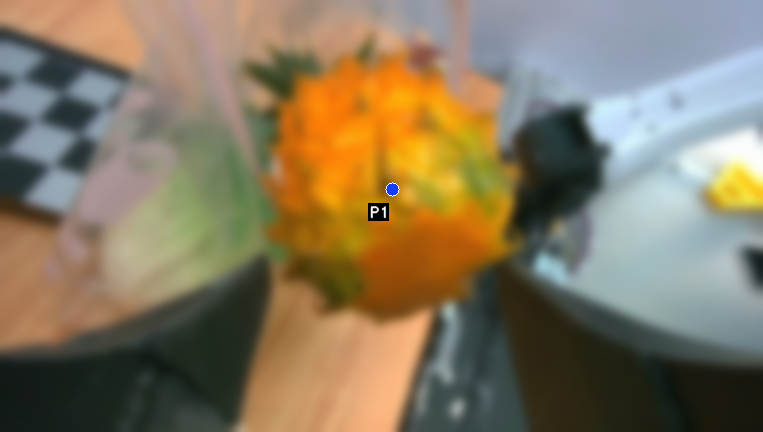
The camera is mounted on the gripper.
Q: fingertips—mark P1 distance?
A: Approx. 1.8 in.
